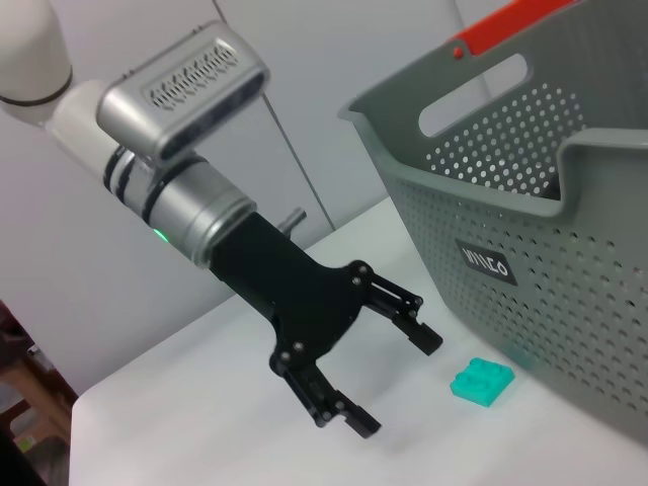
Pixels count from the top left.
how wide the small teal block at 483,383 is, in inches? Answer in JSON.
Answer:
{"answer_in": 1.2}
Along the viewing direction, how far away is the small teal block at 483,383, in inches? Answer in JSON.
Answer:
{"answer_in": 16.2}
Find the depth of the storage bin at 567,253. Give it in inches. Answer in JSON.
Answer:
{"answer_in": 10.8}
